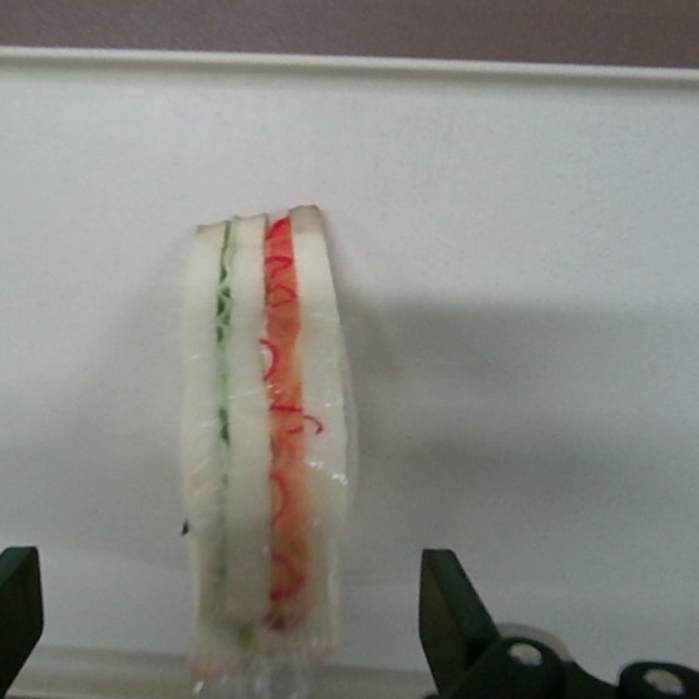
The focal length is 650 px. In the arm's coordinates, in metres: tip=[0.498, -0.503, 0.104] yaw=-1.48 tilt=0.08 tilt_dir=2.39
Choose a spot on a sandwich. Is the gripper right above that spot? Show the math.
Sandwich: at (265, 426)
Where the gripper would land: (239, 542)
Gap right in the picture ≈ 0.005 m
Gap up in the picture ≈ 0.025 m
Picture right, in the arm's axes = (cos(yaw), sin(yaw)) = (cos(-1.48), sin(-1.48)) = (0.091, -0.996)
Picture up, in the arm's axes = (-sin(yaw), cos(yaw)) = (0.996, 0.091)
Move = gap right × picture right + gap up × picture up = 0.005 × (0.091, -0.996) + 0.025 × (0.996, 0.091) = (0.025, -0.003) m
Target = tip + move = (0.498, -0.503) + (0.025, -0.003) = (0.523, -0.506) m
Length of the move = √(0.025² + (-0.003)²) = 0.025 m
Lined up (within 0.02 m)? 0.025 ≥ 0.02, so no
